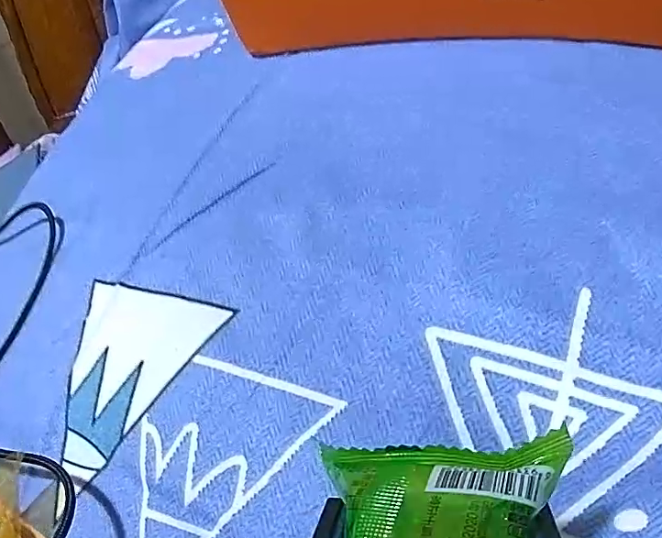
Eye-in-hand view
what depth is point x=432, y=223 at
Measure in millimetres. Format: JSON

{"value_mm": 210}

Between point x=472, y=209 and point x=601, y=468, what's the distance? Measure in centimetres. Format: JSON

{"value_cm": 10.8}

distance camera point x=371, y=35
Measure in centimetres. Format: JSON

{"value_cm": 29.5}

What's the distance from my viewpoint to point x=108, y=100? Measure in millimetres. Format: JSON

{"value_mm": 377}

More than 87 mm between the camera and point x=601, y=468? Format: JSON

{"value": true}

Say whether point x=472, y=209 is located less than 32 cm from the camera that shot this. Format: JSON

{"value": true}

